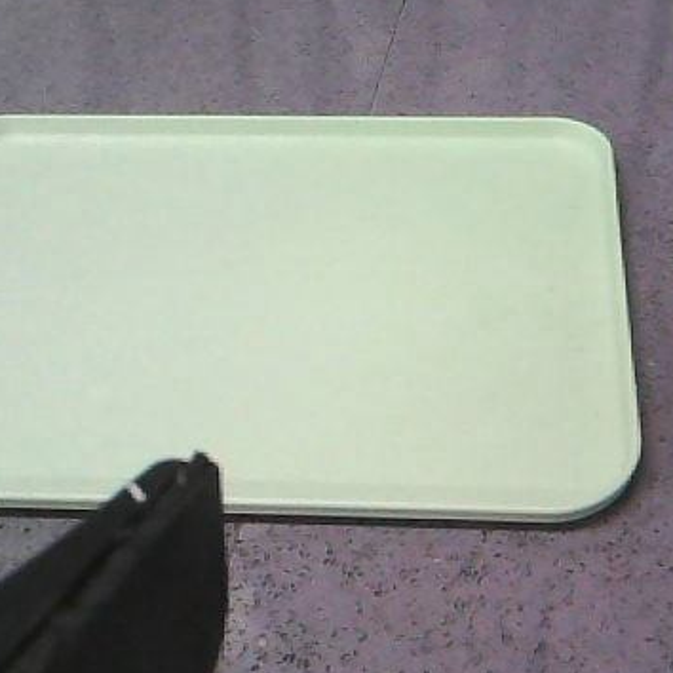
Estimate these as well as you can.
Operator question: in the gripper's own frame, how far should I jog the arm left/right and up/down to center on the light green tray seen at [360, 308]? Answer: 5.5 cm left; 9.4 cm down
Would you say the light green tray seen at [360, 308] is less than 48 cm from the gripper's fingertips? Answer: yes
